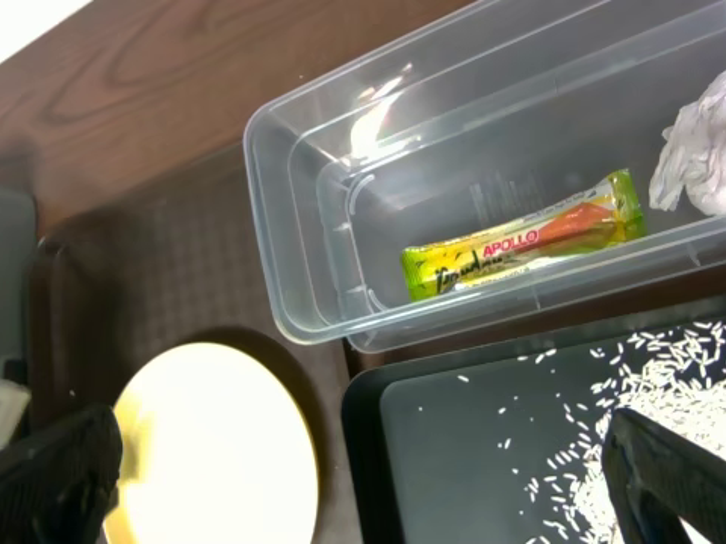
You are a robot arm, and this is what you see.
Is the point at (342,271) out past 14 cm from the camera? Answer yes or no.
yes
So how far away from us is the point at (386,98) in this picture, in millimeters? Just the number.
273
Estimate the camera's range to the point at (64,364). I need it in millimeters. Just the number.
430
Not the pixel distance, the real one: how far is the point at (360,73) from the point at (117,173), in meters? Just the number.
0.300
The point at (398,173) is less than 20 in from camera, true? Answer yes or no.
yes
